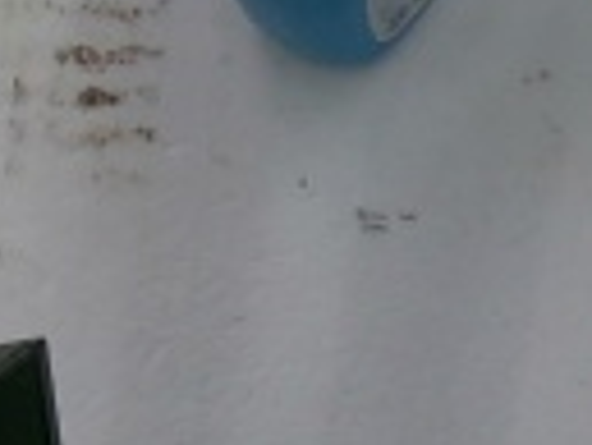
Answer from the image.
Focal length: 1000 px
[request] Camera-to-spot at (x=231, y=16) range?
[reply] 28.2 centimeters.
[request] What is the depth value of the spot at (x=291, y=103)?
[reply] 27.7 centimeters.
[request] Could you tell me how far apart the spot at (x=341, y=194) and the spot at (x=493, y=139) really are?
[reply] 4.3 centimeters.
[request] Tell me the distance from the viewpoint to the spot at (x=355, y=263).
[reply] 26.9 centimeters.
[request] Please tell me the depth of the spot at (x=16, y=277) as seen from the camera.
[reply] 28.0 centimeters.
